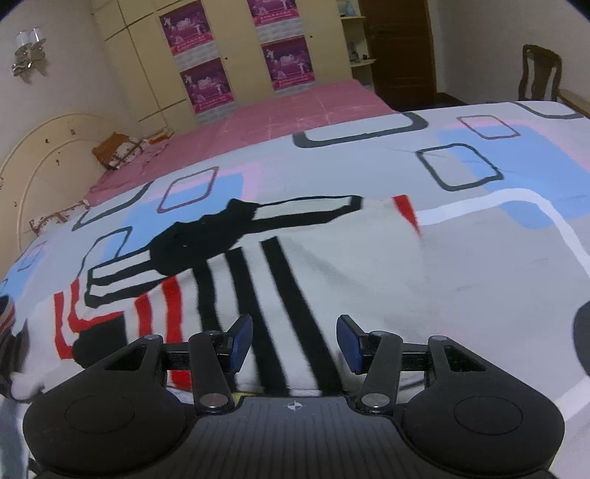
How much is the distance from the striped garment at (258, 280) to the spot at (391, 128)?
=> about 0.381 metres
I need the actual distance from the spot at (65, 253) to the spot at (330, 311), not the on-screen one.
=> about 0.585 metres
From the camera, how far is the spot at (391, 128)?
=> about 0.448 metres
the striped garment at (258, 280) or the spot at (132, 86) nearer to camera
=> the striped garment at (258, 280)
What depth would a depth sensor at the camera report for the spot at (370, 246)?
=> about 0.259 metres
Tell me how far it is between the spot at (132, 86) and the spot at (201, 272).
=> about 2.744 metres
